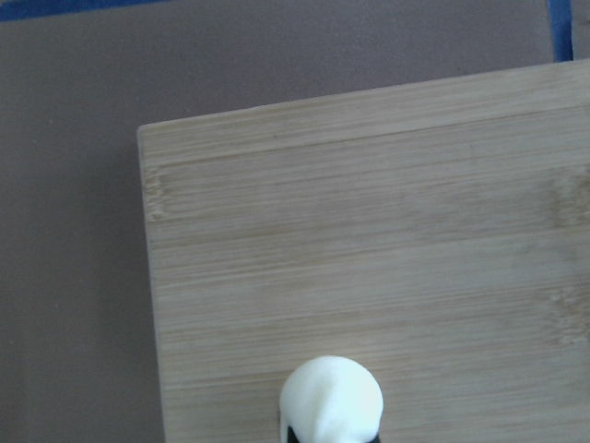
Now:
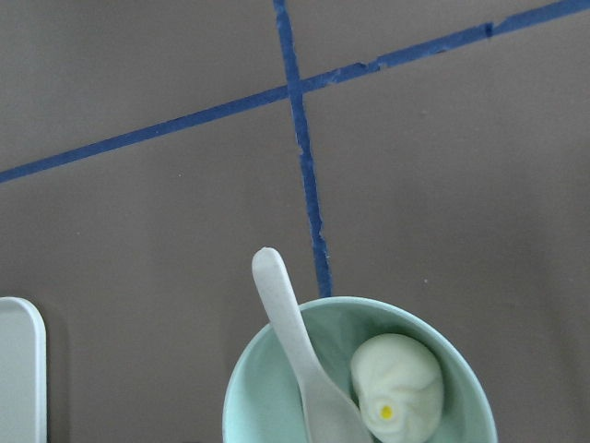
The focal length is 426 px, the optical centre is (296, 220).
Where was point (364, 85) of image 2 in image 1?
out of view
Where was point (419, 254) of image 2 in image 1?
out of view
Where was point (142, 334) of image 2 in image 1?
out of view
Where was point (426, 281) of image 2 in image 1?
out of view
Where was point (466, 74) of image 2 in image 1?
out of view
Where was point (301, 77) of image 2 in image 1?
out of view
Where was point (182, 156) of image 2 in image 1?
out of view
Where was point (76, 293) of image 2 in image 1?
out of view
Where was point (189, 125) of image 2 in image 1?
out of view
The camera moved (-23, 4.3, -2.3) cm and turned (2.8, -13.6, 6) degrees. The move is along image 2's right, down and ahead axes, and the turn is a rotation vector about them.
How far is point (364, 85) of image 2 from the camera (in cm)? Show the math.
Same point in image 1: out of view, so can't triangulate
Estimated depth: about 28.6 cm
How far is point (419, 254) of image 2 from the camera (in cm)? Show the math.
Same point in image 1: out of view, so can't triangulate
Estimated depth: about 26.5 cm
